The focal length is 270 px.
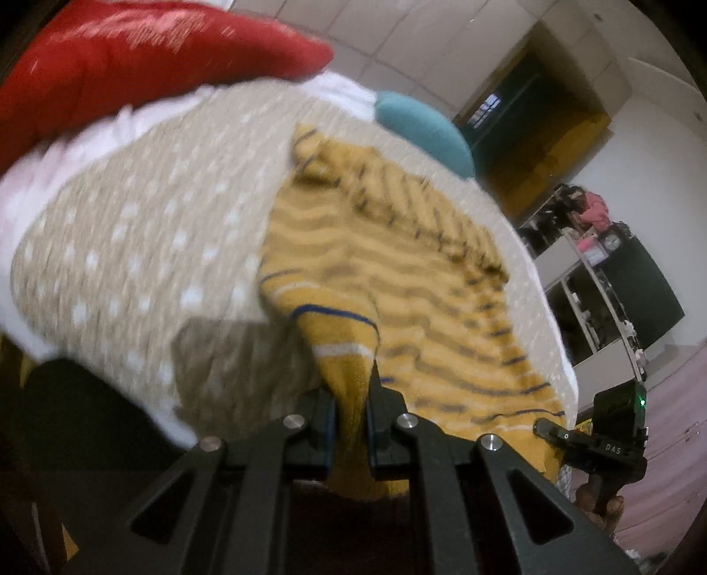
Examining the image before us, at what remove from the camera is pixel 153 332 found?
12.9 centimetres

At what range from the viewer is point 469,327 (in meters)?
0.268

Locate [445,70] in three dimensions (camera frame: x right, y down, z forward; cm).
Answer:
(75.2, -178.2, 149.8)

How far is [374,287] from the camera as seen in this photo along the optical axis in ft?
0.771

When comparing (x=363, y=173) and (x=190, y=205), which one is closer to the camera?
(x=190, y=205)

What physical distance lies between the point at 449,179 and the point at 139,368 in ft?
2.594

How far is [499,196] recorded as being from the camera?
8.508 ft

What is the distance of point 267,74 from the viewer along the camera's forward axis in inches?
19.29

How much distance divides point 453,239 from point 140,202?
372mm

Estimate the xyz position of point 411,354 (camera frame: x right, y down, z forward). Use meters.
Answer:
(0.049, 0.049, 0.212)

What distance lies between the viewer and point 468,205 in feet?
2.062

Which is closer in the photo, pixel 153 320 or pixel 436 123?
pixel 153 320

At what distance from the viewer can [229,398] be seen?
141mm

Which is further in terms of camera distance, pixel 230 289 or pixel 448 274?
pixel 448 274

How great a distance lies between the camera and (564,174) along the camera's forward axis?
180.3cm

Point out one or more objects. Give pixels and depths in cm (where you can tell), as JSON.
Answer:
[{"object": "beige bedcover", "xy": [132, 247], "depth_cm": 13.7}, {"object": "yellow knitted sweater", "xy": [397, 283], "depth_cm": 25.3}, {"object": "red pillow", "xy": [132, 58]}, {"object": "teal cushion", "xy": [420, 128], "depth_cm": 73.9}]

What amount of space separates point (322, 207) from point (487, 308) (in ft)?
0.774

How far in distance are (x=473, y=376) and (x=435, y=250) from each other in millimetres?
177
